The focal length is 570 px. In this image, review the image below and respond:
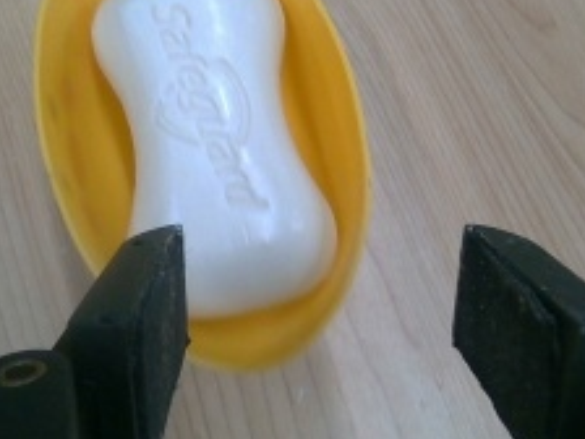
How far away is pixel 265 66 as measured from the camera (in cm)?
13.9

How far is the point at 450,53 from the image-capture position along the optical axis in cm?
20.7

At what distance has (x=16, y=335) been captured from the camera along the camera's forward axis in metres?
0.169

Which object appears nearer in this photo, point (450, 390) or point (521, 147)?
point (450, 390)

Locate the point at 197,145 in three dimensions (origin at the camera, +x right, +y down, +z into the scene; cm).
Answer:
(-2.2, -1.7, 13.0)

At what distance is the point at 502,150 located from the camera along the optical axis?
0.198m

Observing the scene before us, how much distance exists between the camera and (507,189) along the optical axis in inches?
7.64

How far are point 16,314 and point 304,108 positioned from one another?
0.352ft

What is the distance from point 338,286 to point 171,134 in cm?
5.2

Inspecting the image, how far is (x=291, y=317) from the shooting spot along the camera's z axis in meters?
0.133

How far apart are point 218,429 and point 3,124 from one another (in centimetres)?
12.1

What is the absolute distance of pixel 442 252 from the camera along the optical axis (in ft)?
0.610

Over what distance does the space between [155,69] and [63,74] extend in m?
0.027

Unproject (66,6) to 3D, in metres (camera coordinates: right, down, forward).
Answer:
(-0.057, -0.054, 0.144)

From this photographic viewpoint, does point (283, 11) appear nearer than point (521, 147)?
Yes

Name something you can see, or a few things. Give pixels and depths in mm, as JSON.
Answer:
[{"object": "soap bar", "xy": [207, 111], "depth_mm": 132}, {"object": "soap dish", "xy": [66, 97], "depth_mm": 144}]

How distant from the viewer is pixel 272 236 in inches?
5.03

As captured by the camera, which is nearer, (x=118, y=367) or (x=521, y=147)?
(x=118, y=367)
